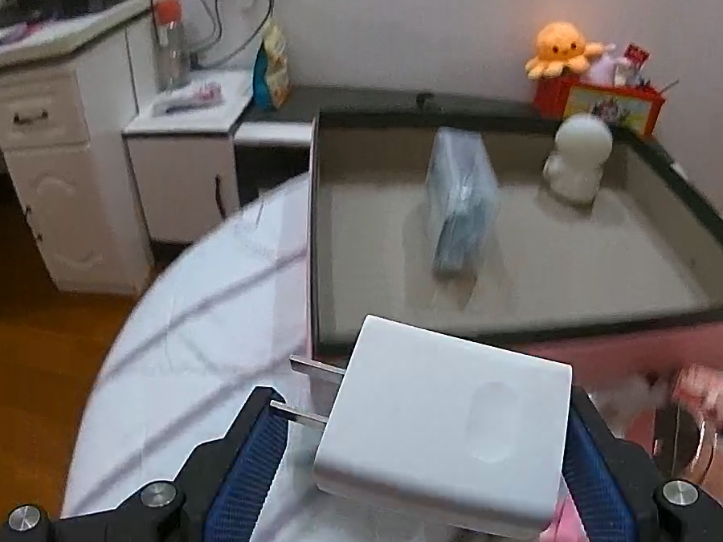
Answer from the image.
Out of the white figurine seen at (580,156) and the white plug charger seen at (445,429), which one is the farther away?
white figurine
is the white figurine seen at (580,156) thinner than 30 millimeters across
no
